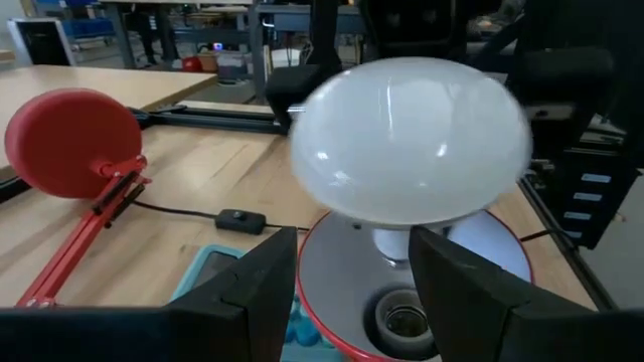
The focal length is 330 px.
1. I'm trying to figure out how much farther back the spot at (144, 29) is than the spot at (47, 232). Any idea (millimeters)?
2511mm
2. ok so the spot at (115, 304) and the spot at (445, 252), which one is further away from the camera in this shot
The spot at (115, 304)
3. Depth of the spot at (66, 303) from the viewer (millimeters)?
303mm
4. Distance between the spot at (144, 29) and the spot at (289, 72) please
Give it in millimeters.
3387mm
